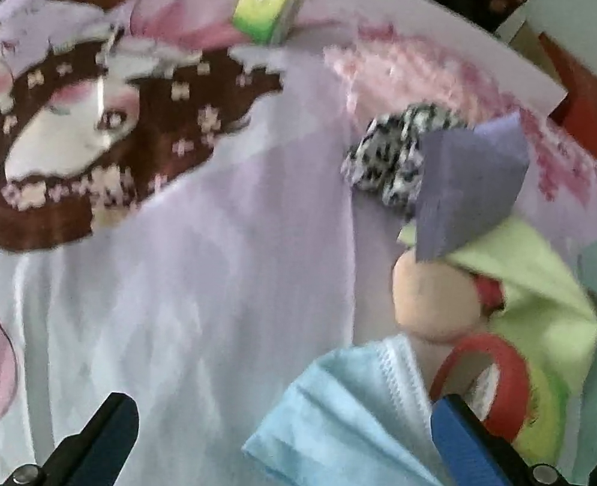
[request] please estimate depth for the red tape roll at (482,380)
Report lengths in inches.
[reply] 6 inches
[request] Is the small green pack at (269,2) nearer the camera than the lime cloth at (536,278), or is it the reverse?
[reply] the lime cloth
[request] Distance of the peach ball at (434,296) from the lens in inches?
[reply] 6 inches
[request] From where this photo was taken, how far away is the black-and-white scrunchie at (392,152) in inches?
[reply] 7 inches
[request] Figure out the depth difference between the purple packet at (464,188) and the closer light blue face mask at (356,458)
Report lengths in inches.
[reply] 2 inches
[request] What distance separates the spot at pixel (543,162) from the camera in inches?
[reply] 12 inches
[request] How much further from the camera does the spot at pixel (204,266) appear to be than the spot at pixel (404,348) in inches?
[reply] 1 inch
